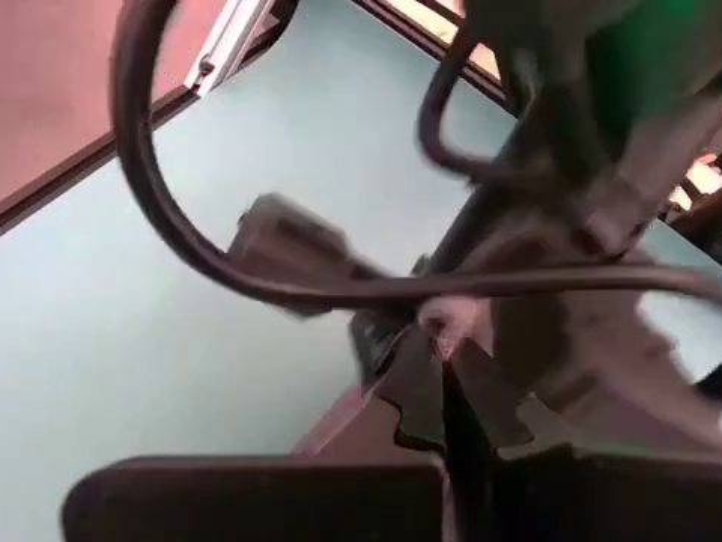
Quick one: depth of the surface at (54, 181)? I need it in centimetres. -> 31.9 cm.
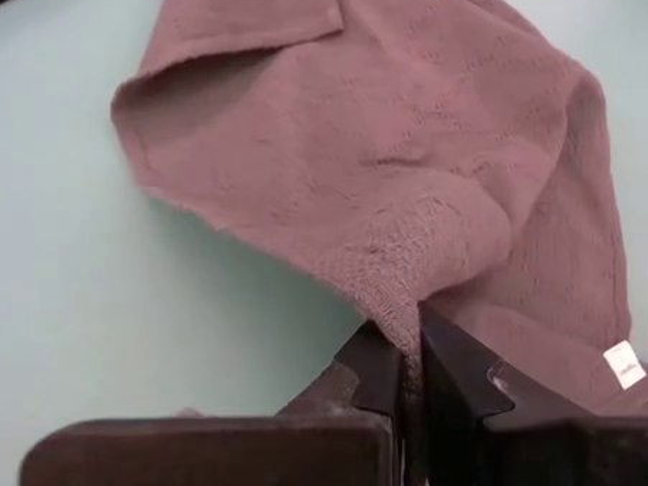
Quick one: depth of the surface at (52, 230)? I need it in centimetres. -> 32.7 cm.
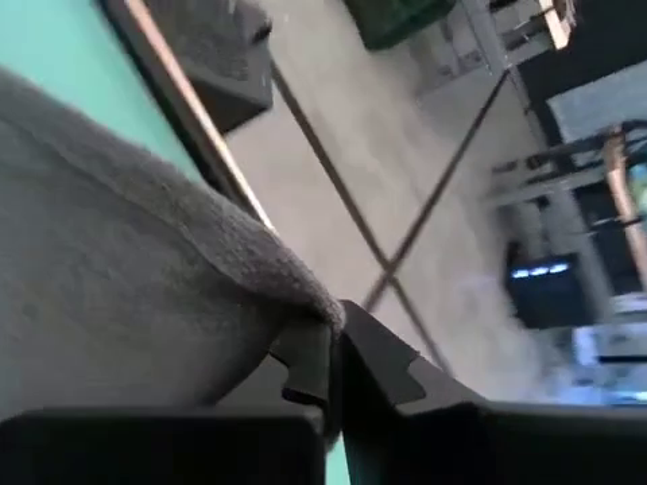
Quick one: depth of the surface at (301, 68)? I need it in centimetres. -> 204.2 cm.
